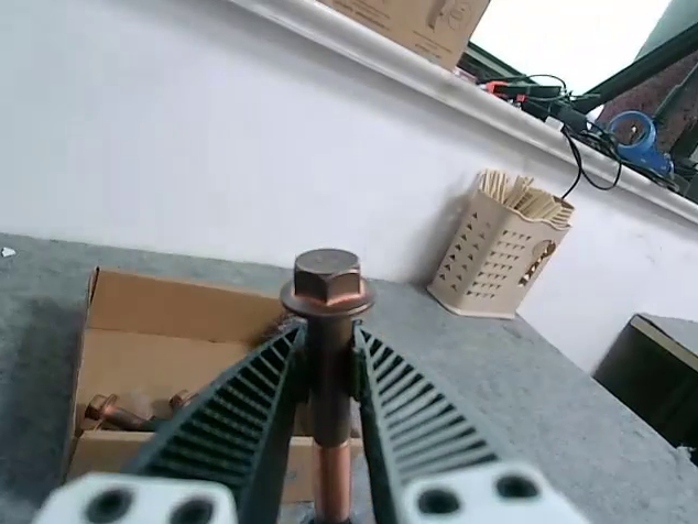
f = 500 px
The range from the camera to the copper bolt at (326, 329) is 4.6 inches.
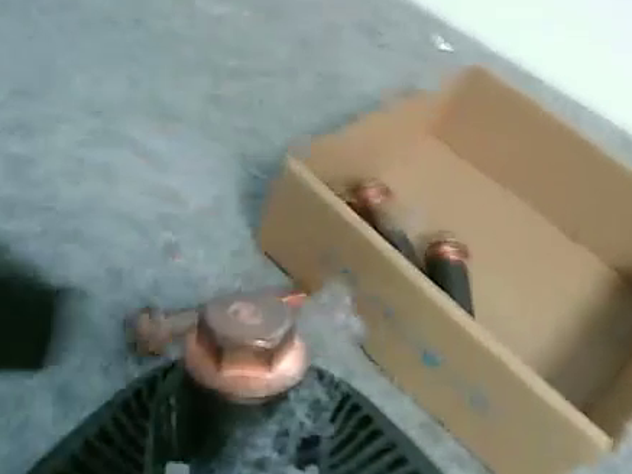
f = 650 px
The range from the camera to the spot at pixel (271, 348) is 4.0 inches.
